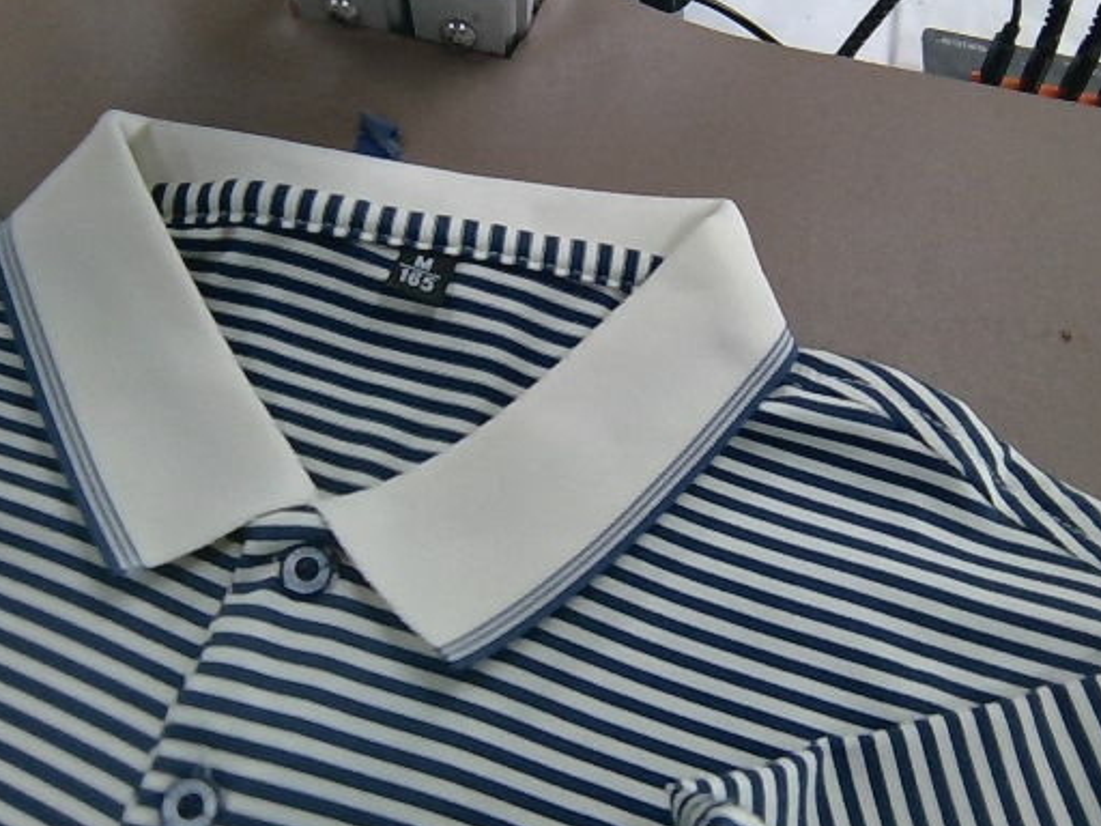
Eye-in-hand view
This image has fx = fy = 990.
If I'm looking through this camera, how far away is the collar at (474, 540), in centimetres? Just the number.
21.7
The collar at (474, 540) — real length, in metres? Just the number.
0.160
